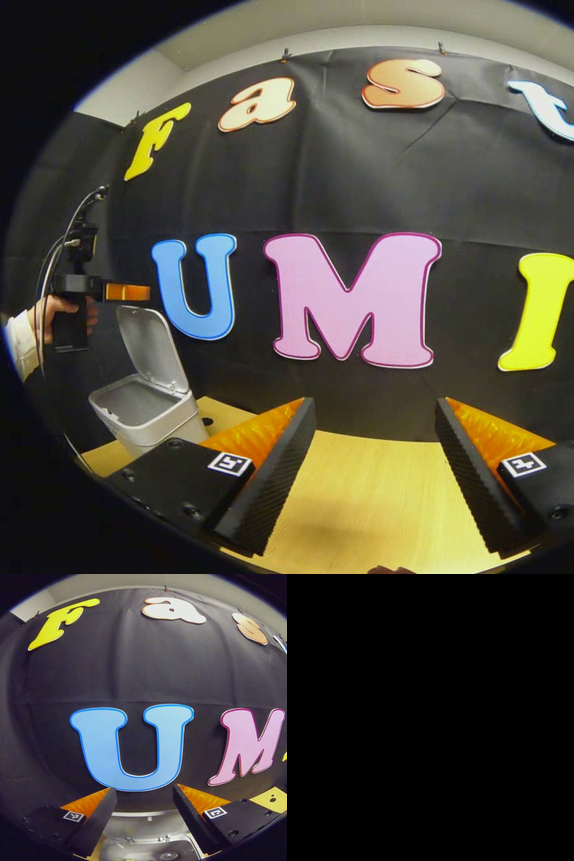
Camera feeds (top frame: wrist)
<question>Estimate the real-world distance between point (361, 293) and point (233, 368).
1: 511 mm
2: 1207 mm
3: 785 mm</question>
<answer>1</answer>
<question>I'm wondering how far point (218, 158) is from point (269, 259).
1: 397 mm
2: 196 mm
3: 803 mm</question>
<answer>1</answer>
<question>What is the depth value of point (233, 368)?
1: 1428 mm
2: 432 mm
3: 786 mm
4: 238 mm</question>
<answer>3</answer>
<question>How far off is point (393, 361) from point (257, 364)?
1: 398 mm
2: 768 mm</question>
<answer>1</answer>
